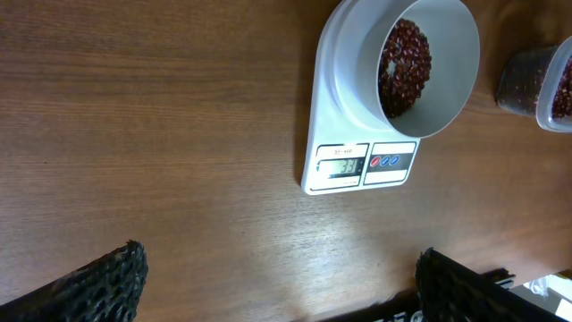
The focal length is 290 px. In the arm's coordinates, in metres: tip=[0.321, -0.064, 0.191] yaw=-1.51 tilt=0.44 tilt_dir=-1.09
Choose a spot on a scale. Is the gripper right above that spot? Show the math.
Scale: at (360, 152)
Going straight down, the gripper lands at: (201, 140)
Error right in the image ≈ 0.171 m
Error up in the image ≈ -0.022 m
Image right, in the arm's axes = (cos(yaw), sin(yaw)) = (cos(-1.51), sin(-1.51)) = (0.061, -0.998)
Image up, in the arm's axes = (-sin(yaw), cos(yaw)) = (0.998, 0.061)
Move = error right * image right + error up * image up = 0.171 * (0.061, -0.998) + (-0.022) * (0.998, 0.061) = (-0.012, -0.172) m
Target = tip + move = (0.321, -0.064) + (-0.012, -0.172) = (0.309, -0.236) m
Distance to move = sqrt((-0.012)^2 + (-0.172)^2) = 0.172 m
Lined up (within 0.02 m)? 0.172 >= 0.02, so no
